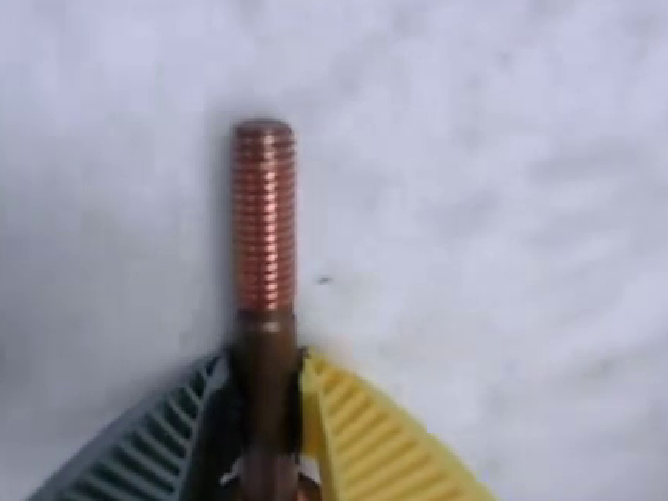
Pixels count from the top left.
The spot at (197, 342) vs the spot at (57, 115): how much deeper into the scene is the first? In cm, please. A rough figure will do. Say it as you would aloud.
=> Two centimetres.
depth from camera for the copper bolt at pixel (265, 243)
In cm, please. A rough figure will do. Say it as you would aloud.
=> Eleven centimetres.
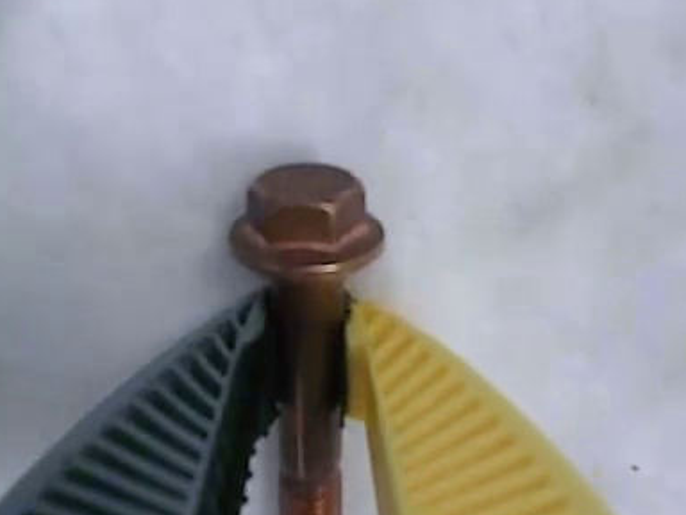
depth from camera for the copper bolt at pixel (309, 388)
In cm, please. A rough figure will do. Say it as you would aloud.
=> Twelve centimetres.
